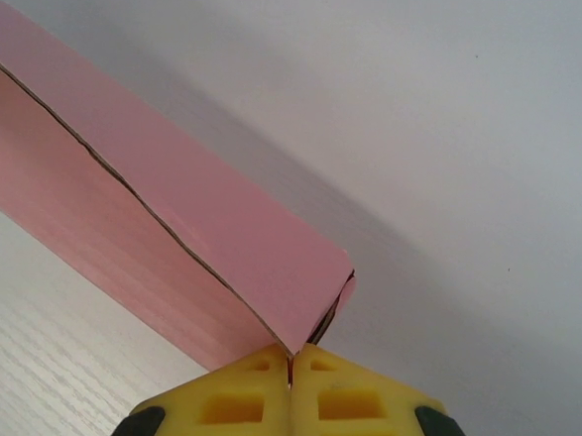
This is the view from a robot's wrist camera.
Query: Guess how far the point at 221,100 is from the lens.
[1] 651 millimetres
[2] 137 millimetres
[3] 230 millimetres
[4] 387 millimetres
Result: [3]
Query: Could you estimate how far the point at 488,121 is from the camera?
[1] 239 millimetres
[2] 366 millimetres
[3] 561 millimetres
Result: [1]
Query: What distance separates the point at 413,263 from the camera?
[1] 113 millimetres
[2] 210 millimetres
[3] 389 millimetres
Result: [2]
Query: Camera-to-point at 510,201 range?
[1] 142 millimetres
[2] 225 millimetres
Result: [2]
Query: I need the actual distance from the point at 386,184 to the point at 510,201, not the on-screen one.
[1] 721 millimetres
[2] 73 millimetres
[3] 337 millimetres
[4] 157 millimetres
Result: [2]
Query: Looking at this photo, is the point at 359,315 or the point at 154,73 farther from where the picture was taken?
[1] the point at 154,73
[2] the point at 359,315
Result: [1]
